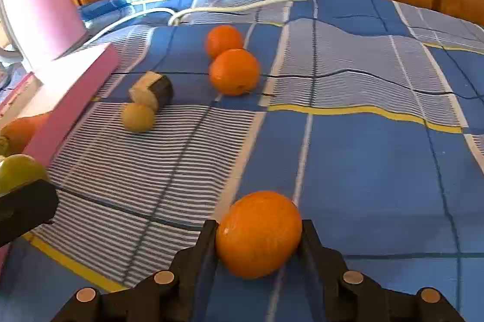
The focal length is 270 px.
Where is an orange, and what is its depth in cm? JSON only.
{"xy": [259, 233], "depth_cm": 9.7}
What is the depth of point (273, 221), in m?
0.099
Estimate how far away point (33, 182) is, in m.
0.081
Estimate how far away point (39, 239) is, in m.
0.135
